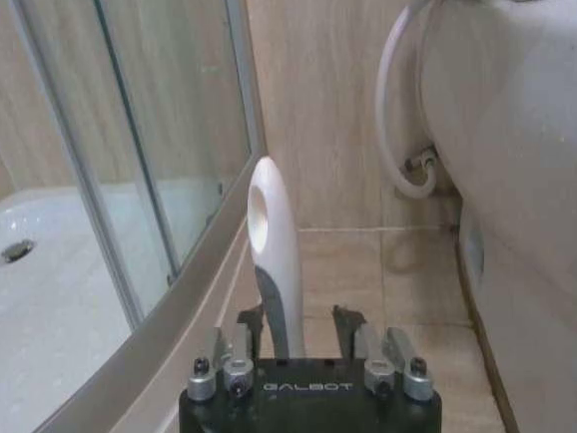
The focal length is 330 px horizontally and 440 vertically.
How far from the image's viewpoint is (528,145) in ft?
0.949

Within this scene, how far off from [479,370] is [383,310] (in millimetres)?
191

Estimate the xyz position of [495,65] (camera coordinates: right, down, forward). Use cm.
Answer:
(20.4, -11.2, 31.8)

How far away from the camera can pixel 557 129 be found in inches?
10.11

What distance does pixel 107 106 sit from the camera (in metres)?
0.360

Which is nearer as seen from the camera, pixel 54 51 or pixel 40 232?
pixel 54 51

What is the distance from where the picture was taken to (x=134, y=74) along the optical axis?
410 mm

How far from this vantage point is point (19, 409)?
0.507m

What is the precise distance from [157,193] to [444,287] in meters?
0.608

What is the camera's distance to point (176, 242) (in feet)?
1.456

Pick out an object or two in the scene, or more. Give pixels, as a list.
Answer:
- upright toilet brush (273,260)

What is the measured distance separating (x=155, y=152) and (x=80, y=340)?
34.4 centimetres

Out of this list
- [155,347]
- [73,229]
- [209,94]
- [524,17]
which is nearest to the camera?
[524,17]

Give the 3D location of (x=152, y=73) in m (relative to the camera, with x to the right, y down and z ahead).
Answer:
(-0.190, -0.149, 0.446)

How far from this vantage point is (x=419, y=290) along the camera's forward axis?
2.345 ft

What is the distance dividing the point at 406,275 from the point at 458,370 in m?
0.205

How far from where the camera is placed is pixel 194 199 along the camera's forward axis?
0.503m

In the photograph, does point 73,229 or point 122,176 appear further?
point 73,229
